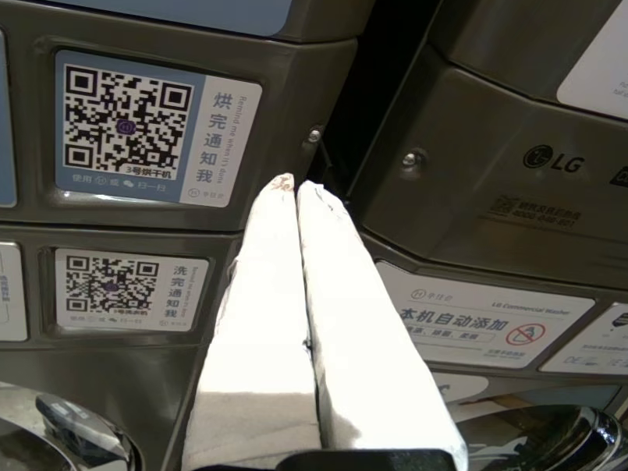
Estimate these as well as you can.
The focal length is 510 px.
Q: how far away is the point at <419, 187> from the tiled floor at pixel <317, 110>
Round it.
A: Not in the image
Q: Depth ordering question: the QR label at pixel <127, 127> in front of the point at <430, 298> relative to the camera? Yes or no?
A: Yes
